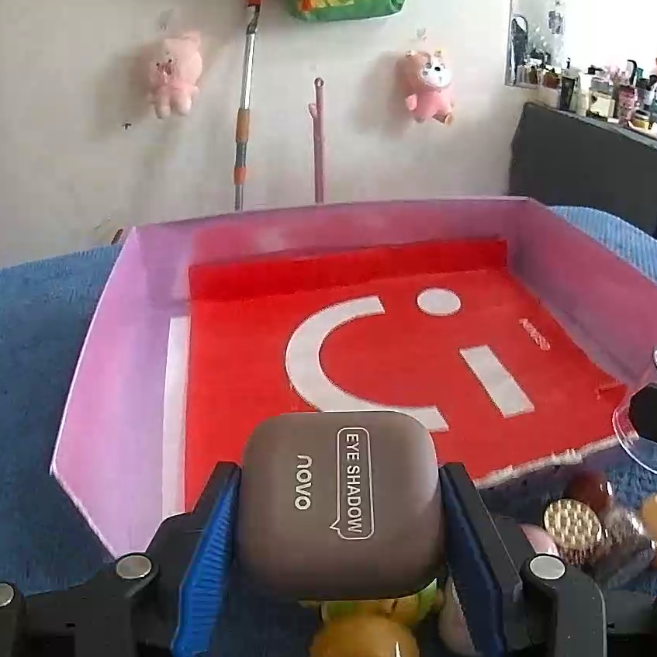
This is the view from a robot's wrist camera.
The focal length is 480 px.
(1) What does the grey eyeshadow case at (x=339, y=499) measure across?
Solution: Looks like 4.6 cm.
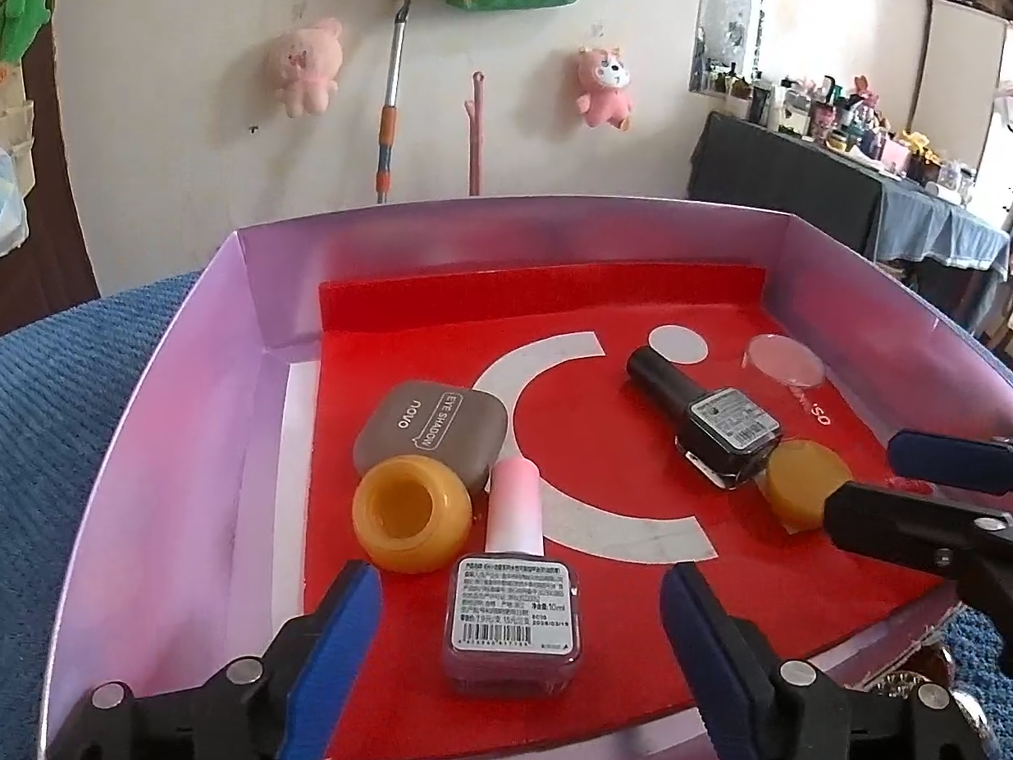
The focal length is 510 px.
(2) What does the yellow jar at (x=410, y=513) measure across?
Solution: Looks like 3.5 cm.
